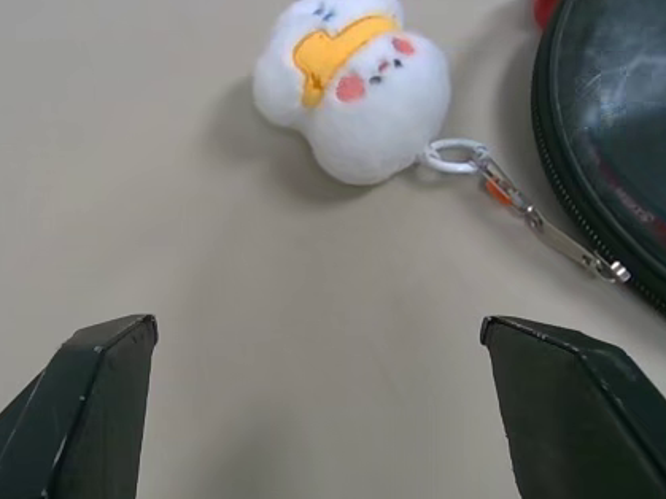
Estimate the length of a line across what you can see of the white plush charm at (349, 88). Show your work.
True size ≈ 4.3 cm
Edge pixels: (306, 137), (403, 28)
Size in pixels = sqrt((403 - 306)^2 + (137 - 28)^2) = 146 px
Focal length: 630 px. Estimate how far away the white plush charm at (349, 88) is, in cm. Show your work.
Distance = focal length * true size / size in pixels = 630 * 4.3 / 146 = 18.6 cm
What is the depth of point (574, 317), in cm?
16.5
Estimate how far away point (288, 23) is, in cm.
19.9
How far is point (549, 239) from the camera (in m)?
0.176
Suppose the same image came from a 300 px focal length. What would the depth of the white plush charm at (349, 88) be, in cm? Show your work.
Distance = focal length * true size / size in pixels = 300 * 4.3 / 146 = 8.8 cm
